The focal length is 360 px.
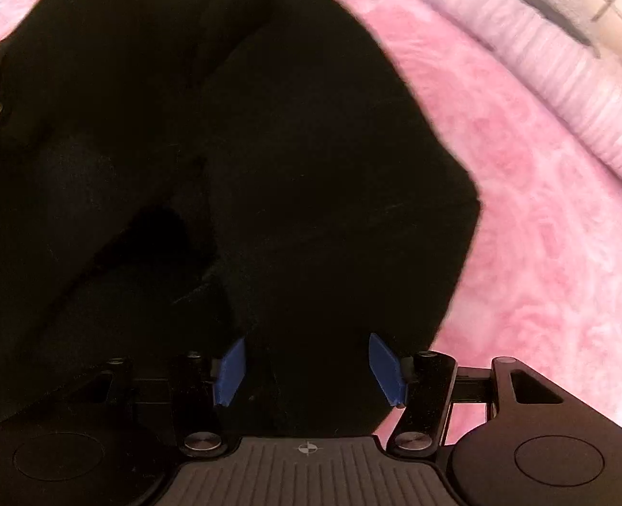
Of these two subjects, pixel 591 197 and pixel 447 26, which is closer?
pixel 591 197

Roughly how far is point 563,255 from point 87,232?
421 mm

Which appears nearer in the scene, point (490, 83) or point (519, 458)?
point (519, 458)

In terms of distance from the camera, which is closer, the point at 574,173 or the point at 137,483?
the point at 137,483

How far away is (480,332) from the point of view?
0.776 feet

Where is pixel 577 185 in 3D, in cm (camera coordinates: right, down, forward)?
(37.1, -9.3, 38.3)

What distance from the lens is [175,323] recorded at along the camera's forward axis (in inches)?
7.03

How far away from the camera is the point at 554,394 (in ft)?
0.22

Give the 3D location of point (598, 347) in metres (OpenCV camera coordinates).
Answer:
(0.302, 0.100, 0.271)

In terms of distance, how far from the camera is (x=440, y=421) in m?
0.07

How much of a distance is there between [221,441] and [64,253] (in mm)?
170

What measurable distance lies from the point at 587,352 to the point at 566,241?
12.6 cm

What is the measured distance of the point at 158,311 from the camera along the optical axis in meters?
0.18

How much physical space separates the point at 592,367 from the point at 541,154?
10.75 inches

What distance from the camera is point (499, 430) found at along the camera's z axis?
0.06 meters

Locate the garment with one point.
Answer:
[260, 136]

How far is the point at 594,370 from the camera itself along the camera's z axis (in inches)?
10.10

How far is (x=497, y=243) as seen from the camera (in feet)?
0.93
